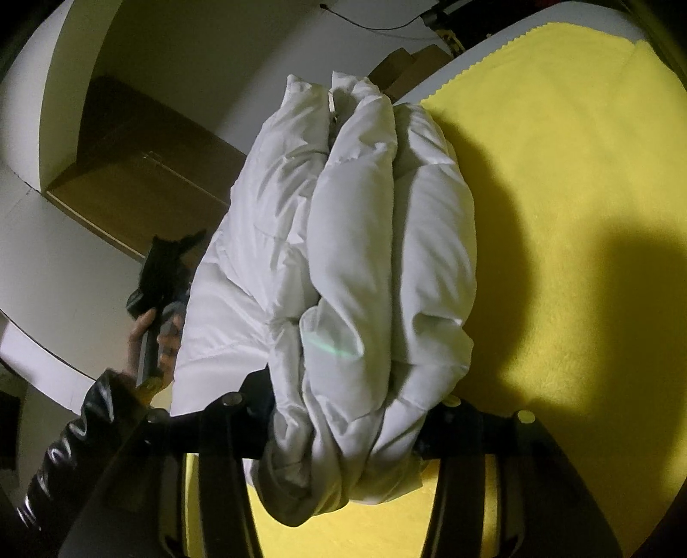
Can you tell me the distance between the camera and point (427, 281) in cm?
8.3

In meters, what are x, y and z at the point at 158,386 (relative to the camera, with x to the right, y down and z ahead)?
(-0.249, 0.138, 0.277)

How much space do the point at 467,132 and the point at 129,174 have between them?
1.384 m

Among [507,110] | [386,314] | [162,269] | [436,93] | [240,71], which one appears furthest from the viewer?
[240,71]

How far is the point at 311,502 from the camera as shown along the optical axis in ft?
0.216

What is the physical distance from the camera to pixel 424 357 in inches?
3.07

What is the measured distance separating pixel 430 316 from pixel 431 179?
0.058 m

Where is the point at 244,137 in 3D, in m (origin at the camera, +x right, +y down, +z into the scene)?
(-0.643, -0.971, 1.467)

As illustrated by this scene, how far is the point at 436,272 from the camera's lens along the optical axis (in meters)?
0.085

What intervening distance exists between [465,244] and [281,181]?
0.263 feet

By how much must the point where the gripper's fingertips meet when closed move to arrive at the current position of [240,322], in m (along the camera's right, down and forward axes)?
(-0.054, -0.017, 0.001)

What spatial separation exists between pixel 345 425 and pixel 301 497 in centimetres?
3.2

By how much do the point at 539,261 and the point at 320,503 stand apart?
14.2 centimetres

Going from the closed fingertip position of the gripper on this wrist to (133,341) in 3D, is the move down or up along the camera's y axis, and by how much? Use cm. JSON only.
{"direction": "down", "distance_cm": 4.8}

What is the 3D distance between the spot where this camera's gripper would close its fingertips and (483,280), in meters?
0.086

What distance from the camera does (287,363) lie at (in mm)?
83

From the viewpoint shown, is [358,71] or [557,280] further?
[358,71]

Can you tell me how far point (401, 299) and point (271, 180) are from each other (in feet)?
0.253

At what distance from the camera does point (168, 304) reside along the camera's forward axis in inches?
12.17

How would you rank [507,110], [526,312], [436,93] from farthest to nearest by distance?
[436,93] > [507,110] > [526,312]

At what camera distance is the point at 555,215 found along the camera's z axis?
0.339ft

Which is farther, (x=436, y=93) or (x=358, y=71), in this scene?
(x=358, y=71)

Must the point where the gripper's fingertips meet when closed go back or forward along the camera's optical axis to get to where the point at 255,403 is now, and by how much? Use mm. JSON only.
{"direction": "back", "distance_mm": 46}

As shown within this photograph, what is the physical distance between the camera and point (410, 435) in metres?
0.075

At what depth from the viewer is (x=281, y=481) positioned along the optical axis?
68 mm

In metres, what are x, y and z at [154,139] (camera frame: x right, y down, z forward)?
(-1.063, -0.830, 1.052)

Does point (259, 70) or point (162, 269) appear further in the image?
point (259, 70)
